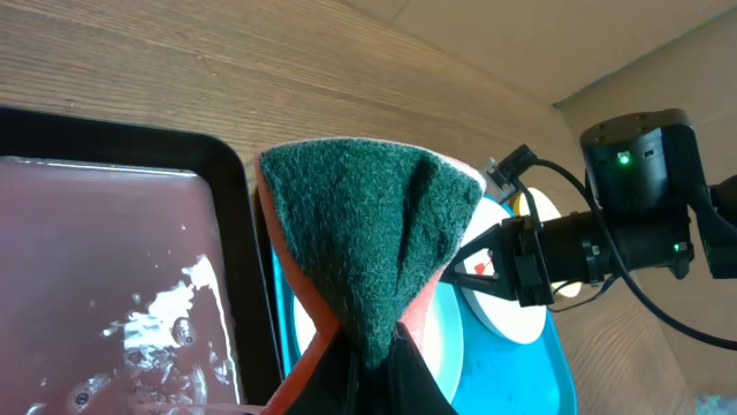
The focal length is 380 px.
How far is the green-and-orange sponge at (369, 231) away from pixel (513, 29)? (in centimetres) Straight line: 69.3 centimetres.
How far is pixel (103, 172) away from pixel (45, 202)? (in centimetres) Straight line: 3.4 centimetres.
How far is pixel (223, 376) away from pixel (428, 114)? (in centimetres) Straight line: 42.5 centimetres.
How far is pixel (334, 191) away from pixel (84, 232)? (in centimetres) Straight line: 19.8 centimetres.
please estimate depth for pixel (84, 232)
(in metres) Estimated at 0.210 metres.
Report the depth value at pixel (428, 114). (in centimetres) 53.5 centimetres from the camera.
